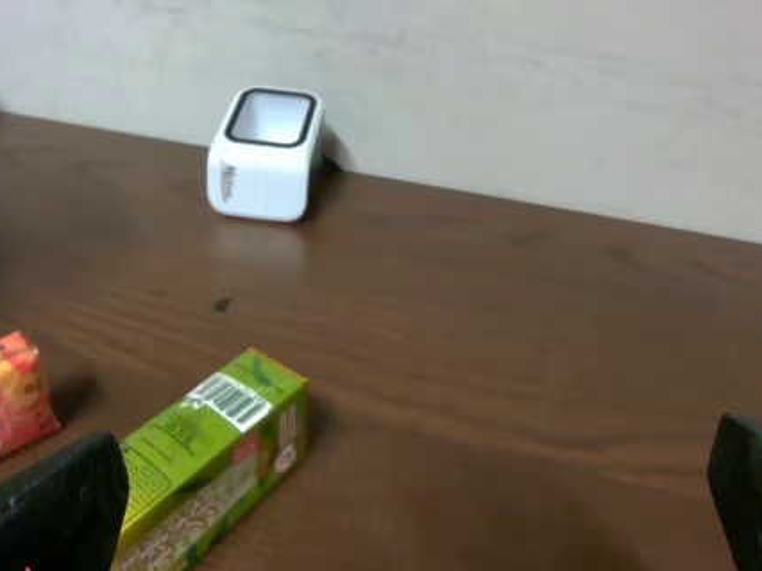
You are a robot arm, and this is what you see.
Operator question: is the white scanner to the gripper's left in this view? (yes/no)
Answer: Yes.
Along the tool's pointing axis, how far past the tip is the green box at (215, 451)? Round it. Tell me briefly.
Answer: Around 4 inches forward.
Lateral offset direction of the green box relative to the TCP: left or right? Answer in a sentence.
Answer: It's left for the green box.
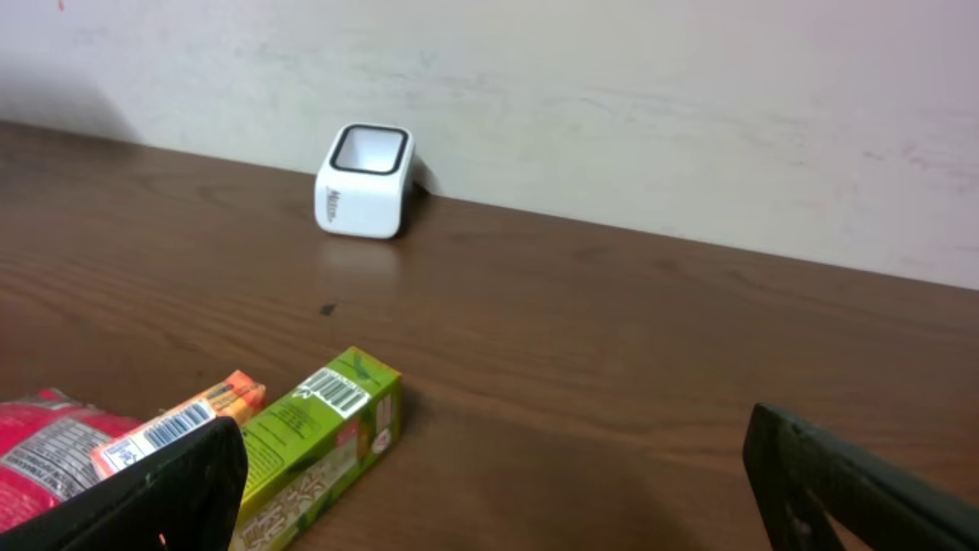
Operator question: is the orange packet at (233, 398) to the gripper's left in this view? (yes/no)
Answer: Yes.
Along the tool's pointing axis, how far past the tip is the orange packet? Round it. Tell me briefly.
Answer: Around 5 inches forward.
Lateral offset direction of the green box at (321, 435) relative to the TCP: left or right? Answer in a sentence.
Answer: It's left for the green box.
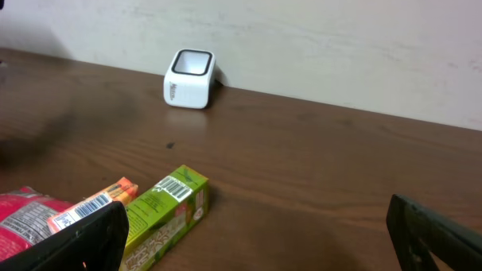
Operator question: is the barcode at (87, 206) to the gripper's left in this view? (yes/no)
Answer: Yes.
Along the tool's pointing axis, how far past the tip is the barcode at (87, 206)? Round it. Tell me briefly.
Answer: Around 4 inches forward.
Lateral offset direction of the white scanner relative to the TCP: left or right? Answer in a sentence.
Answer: It's left for the white scanner.
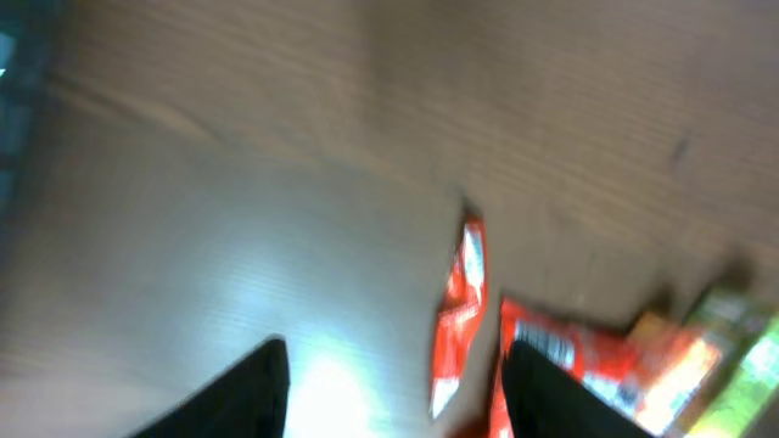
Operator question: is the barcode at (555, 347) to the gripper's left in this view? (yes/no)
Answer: No.
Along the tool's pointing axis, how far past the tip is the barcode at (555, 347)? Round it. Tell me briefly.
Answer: Around 6 inches forward.
